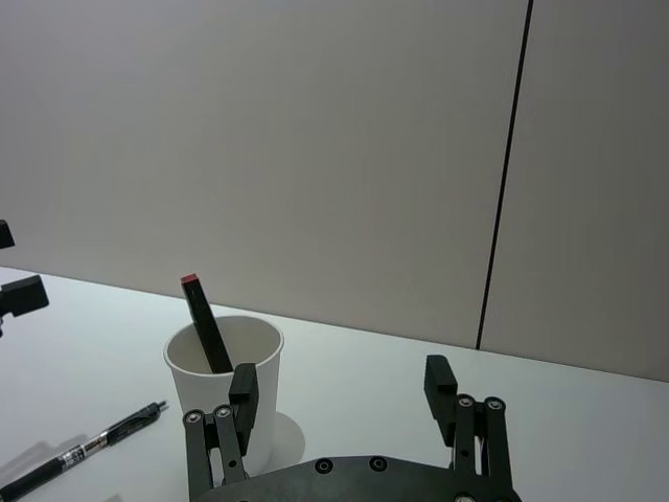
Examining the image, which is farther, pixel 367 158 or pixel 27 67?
pixel 27 67

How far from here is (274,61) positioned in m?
0.47

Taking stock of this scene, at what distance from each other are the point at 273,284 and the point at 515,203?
1.083ft

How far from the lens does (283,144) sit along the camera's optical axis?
506mm

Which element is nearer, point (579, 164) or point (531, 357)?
point (579, 164)

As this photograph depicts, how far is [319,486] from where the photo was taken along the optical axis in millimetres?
100

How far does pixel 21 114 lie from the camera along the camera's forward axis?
1.984 feet

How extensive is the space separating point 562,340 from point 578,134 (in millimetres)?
241

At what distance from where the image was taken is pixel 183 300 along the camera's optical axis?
625 millimetres

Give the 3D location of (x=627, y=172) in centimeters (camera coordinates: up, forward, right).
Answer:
(7.9, 40.6, 29.5)

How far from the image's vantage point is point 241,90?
1.629ft

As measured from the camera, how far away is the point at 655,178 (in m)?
0.40

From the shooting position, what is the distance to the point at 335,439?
38.1cm

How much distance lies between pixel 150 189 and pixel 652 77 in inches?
23.51

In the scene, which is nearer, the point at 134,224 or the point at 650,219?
the point at 650,219

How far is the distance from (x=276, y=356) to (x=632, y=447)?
342mm

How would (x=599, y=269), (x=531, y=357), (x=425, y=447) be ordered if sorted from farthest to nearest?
(x=531, y=357), (x=599, y=269), (x=425, y=447)

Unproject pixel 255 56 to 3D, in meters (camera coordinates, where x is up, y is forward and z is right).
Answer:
(0.227, 0.478, -0.089)

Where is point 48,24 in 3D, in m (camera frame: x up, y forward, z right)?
(0.300, 0.540, -0.374)

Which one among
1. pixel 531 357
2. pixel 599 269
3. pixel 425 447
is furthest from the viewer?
pixel 531 357

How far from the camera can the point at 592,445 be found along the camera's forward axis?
0.38 meters

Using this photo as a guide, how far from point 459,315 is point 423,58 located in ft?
1.00

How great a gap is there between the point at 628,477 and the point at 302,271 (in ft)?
1.31
